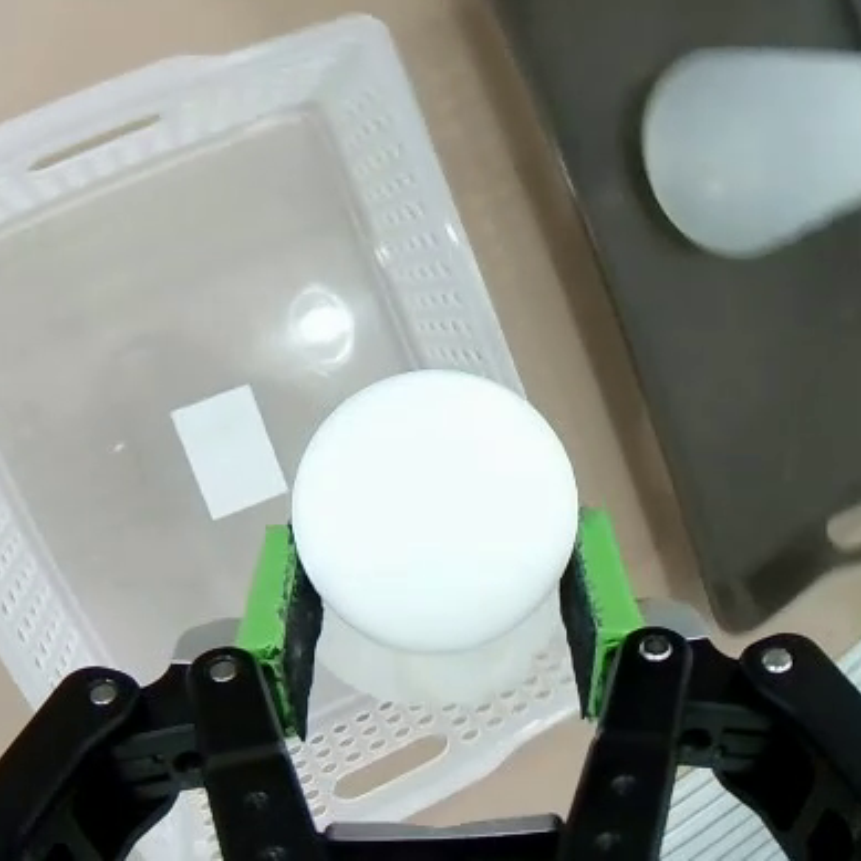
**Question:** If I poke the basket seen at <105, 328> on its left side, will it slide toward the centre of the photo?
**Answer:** Yes

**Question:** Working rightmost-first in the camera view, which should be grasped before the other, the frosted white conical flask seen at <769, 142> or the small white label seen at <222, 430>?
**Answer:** The frosted white conical flask

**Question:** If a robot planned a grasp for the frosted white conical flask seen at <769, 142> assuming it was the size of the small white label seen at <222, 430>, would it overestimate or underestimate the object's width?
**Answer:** Underestimate

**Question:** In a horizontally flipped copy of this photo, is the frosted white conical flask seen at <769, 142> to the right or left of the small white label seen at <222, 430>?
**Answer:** Left

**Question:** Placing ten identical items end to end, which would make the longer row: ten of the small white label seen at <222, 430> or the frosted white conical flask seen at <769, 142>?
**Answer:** The frosted white conical flask

